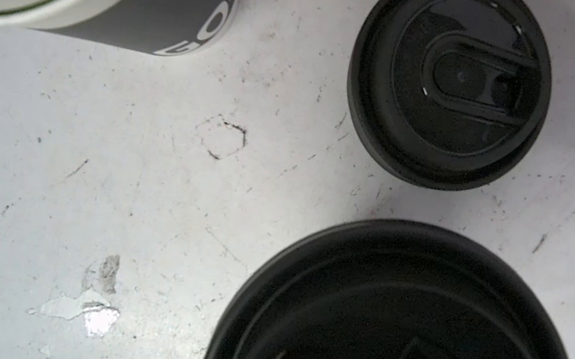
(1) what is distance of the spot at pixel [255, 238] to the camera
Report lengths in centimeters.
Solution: 23.7 cm
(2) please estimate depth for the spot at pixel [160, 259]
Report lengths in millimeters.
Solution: 247 mm
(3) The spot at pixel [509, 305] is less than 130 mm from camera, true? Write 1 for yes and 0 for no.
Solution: 1
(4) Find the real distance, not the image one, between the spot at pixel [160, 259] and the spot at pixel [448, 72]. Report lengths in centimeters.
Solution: 16.5 cm
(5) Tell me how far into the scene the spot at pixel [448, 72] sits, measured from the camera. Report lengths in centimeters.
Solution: 17.5 cm
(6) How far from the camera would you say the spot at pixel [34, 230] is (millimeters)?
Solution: 258 mm
